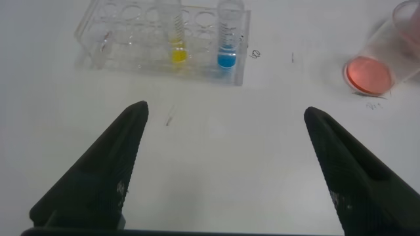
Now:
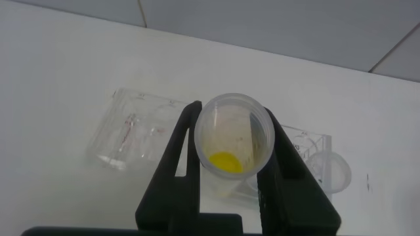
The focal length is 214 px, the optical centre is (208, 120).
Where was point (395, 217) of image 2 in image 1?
[311, 77]
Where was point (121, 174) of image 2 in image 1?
[105, 73]
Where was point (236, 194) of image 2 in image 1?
[193, 75]
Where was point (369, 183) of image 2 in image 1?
[293, 59]
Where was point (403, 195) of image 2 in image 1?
[318, 63]
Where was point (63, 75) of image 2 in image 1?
[49, 14]
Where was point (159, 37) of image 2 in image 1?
out of view
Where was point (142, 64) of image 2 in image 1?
out of view
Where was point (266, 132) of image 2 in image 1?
moved
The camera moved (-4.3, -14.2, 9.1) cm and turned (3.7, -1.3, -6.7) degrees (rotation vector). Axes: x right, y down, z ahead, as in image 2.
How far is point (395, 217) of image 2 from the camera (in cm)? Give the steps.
In image 1: (311, 77)
Lens distortion: small
Corrected for the turn = (311, 77) rotated by (-3.7, 1.3, 6.7) degrees = (320, 103)
Disparity in y = 103 - 217 = -114 px
Pixels from centre = 103 - 120 = -17 px
Depth = (focal length · move down - pixels from centre · move ahead) / disparity = (214 · (-14.2) - (-17) · 9.1) / (-114) = (-3038.8 - (-154.7)) / (-114) = -2884.1 / (-114) = 25.3 cm
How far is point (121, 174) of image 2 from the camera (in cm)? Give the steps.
In image 1: (105, 73)
Lens distortion: small
Corrected for the turn = (105, 73) rotated by (-3.7, 1.3, 6.7) degrees = (117, 77)
Disparity in y = 77 - 174 = -97 px
Pixels from centre = 77 - 120 = -43 px
Depth = (focal length · move down - pixels from centre · move ahead) / disparity = (214 · (-14.2) - (-43) · 9.1) / (-97) = (-3038.8 - (-391.3)) / (-97) = -2647.5 / (-97) = 27.3 cm
